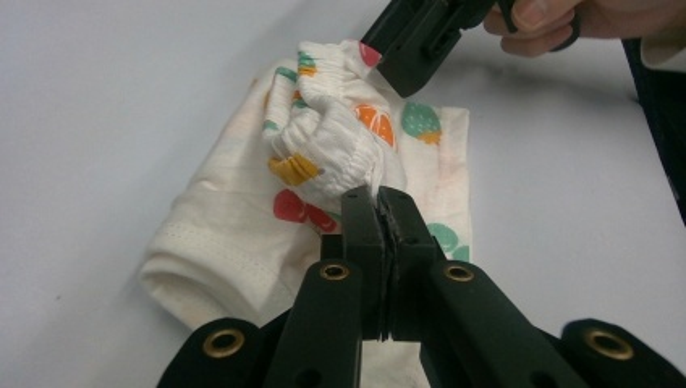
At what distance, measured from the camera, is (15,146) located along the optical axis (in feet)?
0.509

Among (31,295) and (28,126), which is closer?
(31,295)

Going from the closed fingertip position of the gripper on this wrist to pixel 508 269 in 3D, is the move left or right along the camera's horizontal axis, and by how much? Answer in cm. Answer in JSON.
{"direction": "right", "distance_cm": 6.5}

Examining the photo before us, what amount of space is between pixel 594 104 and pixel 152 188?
292 millimetres

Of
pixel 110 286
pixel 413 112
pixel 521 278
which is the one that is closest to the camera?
pixel 110 286

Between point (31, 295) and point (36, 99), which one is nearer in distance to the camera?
point (31, 295)

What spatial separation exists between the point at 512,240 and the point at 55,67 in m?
0.256

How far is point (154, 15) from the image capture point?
23.6cm

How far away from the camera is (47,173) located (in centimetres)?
14.9

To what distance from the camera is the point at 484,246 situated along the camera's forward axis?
162 mm

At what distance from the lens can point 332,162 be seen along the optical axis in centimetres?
9.8

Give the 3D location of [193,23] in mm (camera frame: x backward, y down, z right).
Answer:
(-237, -116, -102)

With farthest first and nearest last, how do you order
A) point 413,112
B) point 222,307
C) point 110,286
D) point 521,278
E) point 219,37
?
point 219,37, point 413,112, point 521,278, point 110,286, point 222,307

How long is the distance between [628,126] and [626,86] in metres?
0.059

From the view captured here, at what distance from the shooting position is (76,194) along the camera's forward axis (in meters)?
0.145

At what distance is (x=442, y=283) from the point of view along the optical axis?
66 mm

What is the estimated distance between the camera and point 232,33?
236 mm

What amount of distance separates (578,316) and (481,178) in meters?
0.077

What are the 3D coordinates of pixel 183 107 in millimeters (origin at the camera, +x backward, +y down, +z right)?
(-185, -46, -84)

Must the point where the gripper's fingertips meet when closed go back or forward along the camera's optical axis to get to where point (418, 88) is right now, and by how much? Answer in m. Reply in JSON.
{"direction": "forward", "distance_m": 0.052}

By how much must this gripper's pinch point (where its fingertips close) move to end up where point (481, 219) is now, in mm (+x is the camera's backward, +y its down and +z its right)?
(-58, 5, 58)

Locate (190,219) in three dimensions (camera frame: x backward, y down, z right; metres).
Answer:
(-0.119, 0.008, -0.052)

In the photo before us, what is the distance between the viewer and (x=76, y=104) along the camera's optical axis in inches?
6.91

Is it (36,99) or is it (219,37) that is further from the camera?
(219,37)

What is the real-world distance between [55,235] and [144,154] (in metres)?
0.049

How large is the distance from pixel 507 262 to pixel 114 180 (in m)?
0.178

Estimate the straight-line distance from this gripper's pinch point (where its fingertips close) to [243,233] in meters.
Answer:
0.044
